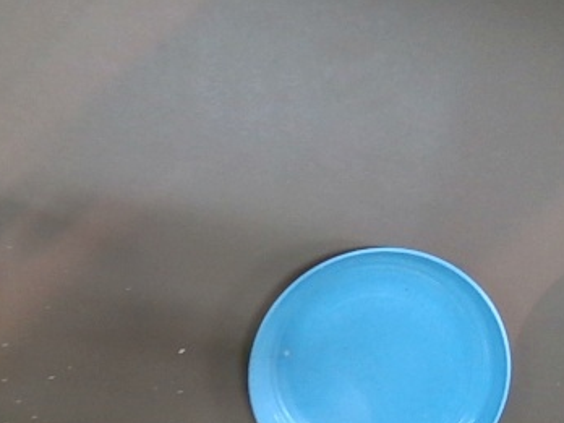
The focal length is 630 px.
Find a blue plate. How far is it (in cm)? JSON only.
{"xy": [380, 367], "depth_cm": 49.6}
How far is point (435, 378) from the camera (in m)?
0.498
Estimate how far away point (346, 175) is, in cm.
47.2
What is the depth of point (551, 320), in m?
0.500
